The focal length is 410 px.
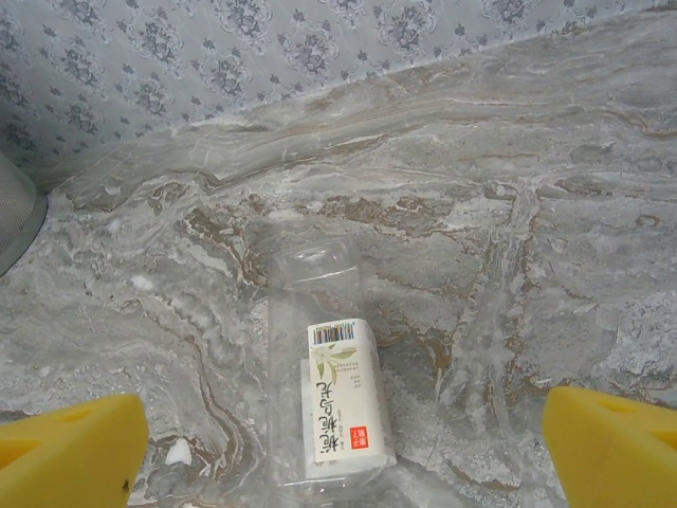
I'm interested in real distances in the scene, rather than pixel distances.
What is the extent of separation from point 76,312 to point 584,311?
1.462 ft

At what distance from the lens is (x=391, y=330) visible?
11.88 inches

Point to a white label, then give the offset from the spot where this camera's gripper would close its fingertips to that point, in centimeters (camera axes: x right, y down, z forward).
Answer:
[336,397], offset (-0.3, 4.6, 14.1)

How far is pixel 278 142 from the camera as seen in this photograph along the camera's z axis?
1.551ft

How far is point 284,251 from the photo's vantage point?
37.6cm

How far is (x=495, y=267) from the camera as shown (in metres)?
0.31

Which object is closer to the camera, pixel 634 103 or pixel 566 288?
pixel 566 288

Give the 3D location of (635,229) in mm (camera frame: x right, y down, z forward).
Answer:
(211, -18, 292)

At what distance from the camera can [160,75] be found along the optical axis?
52.5 centimetres

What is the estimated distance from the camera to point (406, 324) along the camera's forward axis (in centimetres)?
30.1

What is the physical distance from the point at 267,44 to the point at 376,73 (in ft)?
0.45

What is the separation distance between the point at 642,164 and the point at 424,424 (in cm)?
26.3

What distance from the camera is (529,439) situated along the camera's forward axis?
9.39 inches

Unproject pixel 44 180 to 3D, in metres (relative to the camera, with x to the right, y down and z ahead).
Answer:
(-0.422, -0.106, 0.585)

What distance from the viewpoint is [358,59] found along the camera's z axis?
504 millimetres

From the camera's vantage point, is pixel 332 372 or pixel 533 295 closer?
pixel 332 372

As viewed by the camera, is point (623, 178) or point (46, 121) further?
point (46, 121)

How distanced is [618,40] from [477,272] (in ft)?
1.00
